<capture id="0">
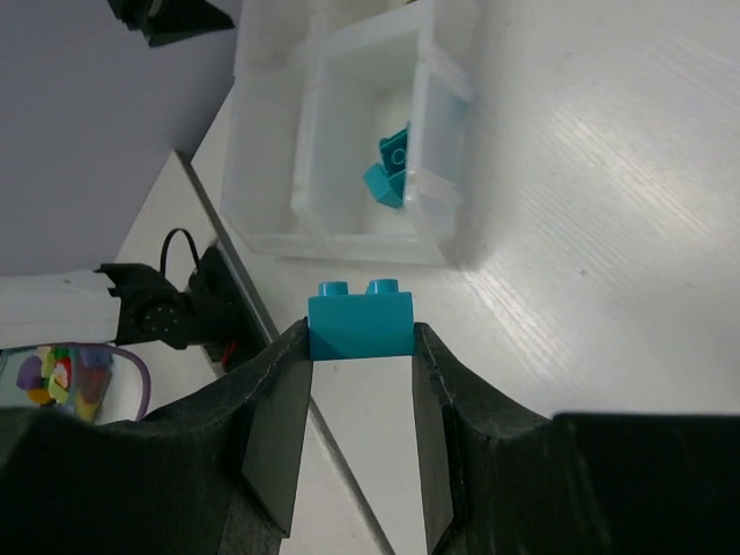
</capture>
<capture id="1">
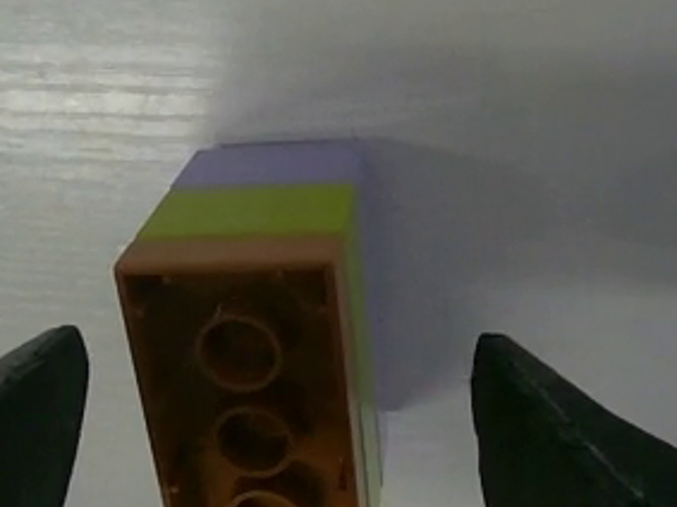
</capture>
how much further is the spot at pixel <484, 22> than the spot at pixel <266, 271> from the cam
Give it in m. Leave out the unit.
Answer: 0.033
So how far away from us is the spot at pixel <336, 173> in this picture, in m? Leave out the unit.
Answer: 0.156
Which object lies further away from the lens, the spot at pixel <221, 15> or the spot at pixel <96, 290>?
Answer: spot at pixel <96, 290>
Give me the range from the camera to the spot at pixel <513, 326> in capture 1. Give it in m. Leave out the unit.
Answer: 0.182
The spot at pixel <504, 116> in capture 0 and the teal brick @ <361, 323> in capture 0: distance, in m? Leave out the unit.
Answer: 0.288
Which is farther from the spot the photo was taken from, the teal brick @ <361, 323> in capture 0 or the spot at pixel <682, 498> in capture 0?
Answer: teal brick @ <361, 323> in capture 0
